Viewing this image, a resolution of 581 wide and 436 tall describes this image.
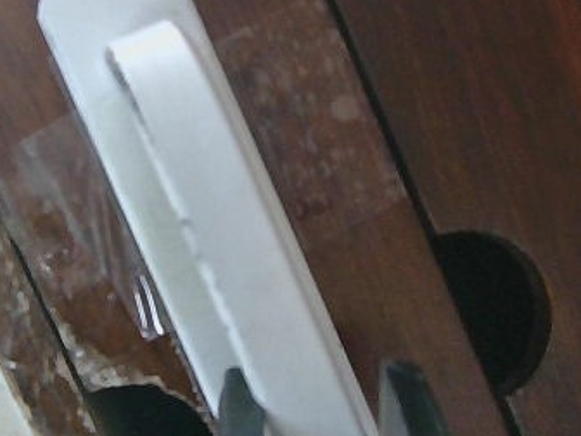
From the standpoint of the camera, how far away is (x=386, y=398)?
0.139 metres

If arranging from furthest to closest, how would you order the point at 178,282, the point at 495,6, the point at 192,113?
the point at 495,6 → the point at 178,282 → the point at 192,113

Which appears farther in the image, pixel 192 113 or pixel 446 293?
pixel 446 293

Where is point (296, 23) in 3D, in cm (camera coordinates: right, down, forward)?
(0.1, -4.1, 16.8)

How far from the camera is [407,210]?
0.571ft

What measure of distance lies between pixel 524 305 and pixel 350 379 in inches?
2.35

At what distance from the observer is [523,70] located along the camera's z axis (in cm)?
17.8

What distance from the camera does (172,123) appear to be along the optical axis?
12.9 centimetres

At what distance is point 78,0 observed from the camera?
0.511 ft

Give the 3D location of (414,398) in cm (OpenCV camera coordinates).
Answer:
(2.0, 3.0, 13.4)

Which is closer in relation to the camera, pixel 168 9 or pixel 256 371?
pixel 256 371

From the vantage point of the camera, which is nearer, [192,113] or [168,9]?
[192,113]

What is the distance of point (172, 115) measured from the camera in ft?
0.424

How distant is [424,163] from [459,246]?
2.0 centimetres

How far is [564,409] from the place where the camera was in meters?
0.182

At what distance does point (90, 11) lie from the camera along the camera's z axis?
156 mm

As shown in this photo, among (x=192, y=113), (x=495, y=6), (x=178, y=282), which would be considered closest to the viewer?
(x=192, y=113)

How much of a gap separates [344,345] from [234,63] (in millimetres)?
64

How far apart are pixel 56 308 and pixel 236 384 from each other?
4.3cm

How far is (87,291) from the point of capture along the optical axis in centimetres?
16.1

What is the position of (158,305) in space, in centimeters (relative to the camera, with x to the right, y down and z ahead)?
(-2.6, 1.7, 16.2)

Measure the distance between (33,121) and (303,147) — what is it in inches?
2.16

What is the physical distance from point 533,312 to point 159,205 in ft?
0.281
